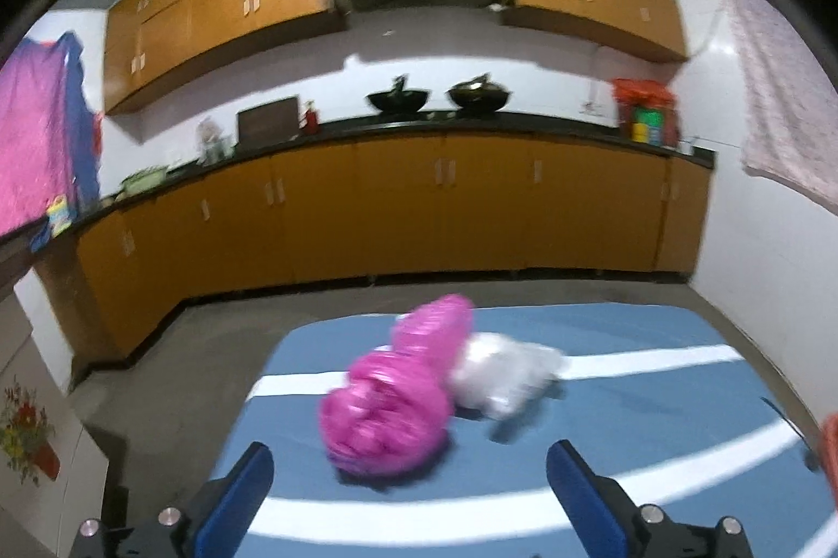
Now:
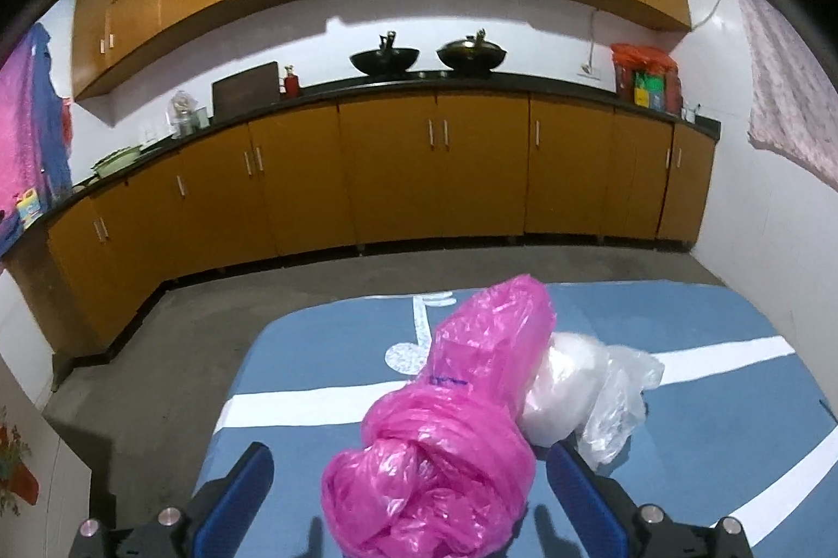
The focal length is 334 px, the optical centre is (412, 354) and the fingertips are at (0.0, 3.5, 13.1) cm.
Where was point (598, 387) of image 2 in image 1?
[506, 367]
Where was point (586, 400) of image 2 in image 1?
[496, 374]
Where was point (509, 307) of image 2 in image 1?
[444, 311]
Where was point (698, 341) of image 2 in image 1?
[631, 348]
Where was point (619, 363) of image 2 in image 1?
[529, 353]
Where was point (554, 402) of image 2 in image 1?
[472, 374]
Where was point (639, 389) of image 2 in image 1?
[551, 375]
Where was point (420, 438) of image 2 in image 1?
[373, 376]
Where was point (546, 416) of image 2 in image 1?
[466, 382]
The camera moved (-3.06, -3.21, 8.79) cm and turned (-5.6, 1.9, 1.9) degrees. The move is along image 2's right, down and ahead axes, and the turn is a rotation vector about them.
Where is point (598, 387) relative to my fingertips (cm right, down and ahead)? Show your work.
In image 1: (506, 367)
Lens distortion: too large to triangulate
Depth ~ 13.9 cm
Right of the camera ~ 8.7 cm
Down from the camera ~ 1.6 cm
Offset = (right, down, depth) - fingertips = (8.7, 1.6, 13.9) - (0.0, 3.5, 13.1) = (8.7, -1.9, 0.8) cm
Between the fingers? no
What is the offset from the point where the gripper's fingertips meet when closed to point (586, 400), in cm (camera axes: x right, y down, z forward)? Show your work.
In image 1: (496, 374)
Lens distortion: too large to triangulate
Depth ~ 13.7 cm
Right of the camera ~ 8.0 cm
Down from the camera ~ 2.1 cm
Offset = (right, down, depth) - fingertips = (8.0, 2.1, 13.7) - (0.0, 3.5, 13.1) = (8.0, -1.4, 0.6) cm
Between the fingers? no
